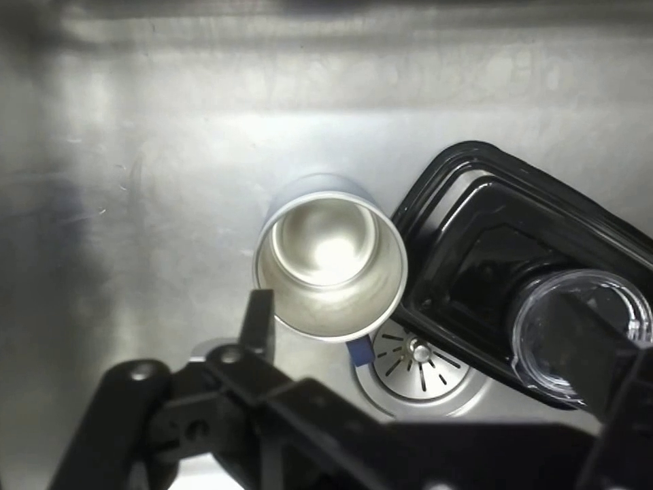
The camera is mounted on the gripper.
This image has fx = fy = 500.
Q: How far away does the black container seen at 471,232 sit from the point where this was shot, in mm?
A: Seen from the camera, the black container seen at 471,232 lies at a depth of 327 millimetres.
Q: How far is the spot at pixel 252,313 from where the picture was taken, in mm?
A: By my estimate, the spot at pixel 252,313 is 137 millimetres from the camera.
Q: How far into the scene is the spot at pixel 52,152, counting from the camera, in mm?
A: The spot at pixel 52,152 sits 343 millimetres from the camera.
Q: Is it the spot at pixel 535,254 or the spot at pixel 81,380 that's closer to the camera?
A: Between the spot at pixel 535,254 and the spot at pixel 81,380, the one closer to the camera is the spot at pixel 535,254.
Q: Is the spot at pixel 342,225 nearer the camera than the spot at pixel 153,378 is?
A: No
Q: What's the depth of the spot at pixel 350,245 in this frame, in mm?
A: Relative to the camera, the spot at pixel 350,245 sits at a depth of 373 millimetres.
